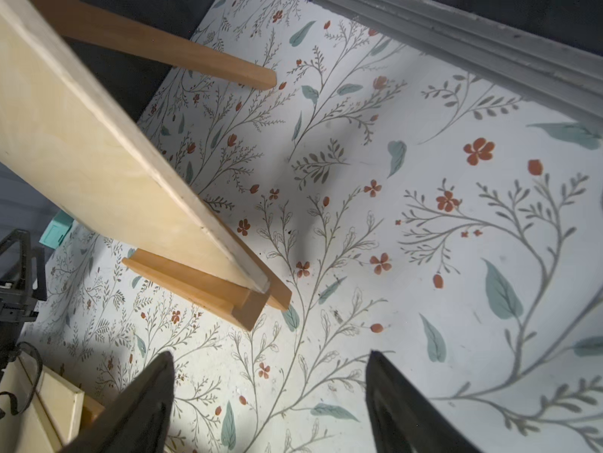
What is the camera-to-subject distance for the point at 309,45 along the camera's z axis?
26.9cm

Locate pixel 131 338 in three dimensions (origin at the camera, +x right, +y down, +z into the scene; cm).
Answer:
(-21.8, 13.4, 30.4)

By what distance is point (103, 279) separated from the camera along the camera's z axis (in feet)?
1.197

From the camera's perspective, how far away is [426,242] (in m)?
0.184

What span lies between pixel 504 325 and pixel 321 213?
5.24 inches

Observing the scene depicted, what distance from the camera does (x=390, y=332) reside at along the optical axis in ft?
0.597

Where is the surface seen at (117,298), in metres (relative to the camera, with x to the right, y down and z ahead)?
(-0.266, 0.096, 0.337)

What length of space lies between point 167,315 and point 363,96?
298mm

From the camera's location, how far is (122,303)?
0.329 metres

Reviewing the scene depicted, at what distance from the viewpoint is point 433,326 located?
0.172 m

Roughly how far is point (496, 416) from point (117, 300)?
413 millimetres

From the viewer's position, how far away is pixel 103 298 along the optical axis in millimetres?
354

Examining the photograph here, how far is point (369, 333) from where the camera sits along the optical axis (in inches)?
7.38

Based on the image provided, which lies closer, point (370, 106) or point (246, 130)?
point (370, 106)

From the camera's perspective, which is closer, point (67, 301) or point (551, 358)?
point (551, 358)

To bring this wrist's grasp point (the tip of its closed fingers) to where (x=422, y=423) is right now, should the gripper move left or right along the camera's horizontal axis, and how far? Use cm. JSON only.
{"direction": "right", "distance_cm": 4.0}

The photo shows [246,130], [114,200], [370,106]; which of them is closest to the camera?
[114,200]

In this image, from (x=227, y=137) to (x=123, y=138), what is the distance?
0.231 metres

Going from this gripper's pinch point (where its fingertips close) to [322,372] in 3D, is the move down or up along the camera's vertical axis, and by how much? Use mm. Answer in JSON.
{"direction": "down", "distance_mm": 53}

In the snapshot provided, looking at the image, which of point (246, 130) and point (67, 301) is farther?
point (67, 301)

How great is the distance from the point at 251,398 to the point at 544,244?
227 millimetres

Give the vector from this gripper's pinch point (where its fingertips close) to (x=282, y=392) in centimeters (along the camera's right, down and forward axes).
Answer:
(-0.6, 7.5, 11.0)

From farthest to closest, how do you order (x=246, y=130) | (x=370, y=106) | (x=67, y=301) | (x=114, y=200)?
1. (x=67, y=301)
2. (x=246, y=130)
3. (x=370, y=106)
4. (x=114, y=200)

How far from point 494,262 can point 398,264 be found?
5.2cm

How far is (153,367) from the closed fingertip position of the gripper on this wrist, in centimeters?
4.2

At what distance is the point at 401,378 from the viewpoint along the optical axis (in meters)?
0.082

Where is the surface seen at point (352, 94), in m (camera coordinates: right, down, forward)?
(0.045, -0.111, 0.233)
